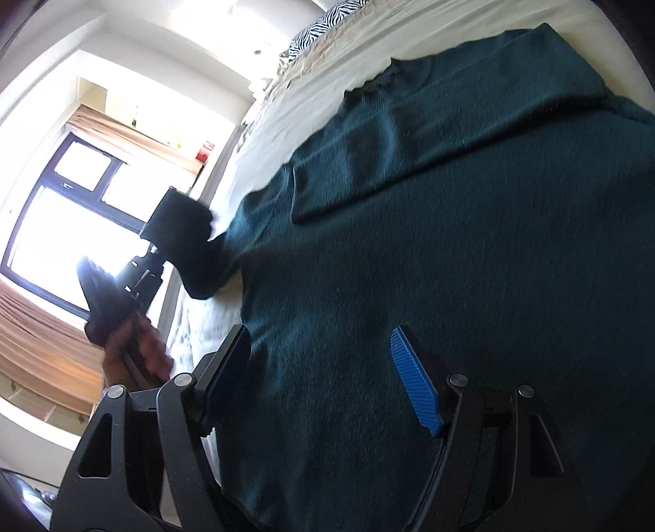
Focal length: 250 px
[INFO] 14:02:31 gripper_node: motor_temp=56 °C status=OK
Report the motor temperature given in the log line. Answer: The logged motor temperature is 56 °C.
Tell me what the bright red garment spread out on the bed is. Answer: The garment on the bed is dark green-blue rather than bright red, and it looks like a long-sleeved sweater.
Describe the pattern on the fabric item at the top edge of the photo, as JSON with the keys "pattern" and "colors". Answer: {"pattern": "zigzag", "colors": ["black", "white"]}
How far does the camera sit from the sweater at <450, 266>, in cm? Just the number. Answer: 14.4
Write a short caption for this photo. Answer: Grippers folding a garment on a bed
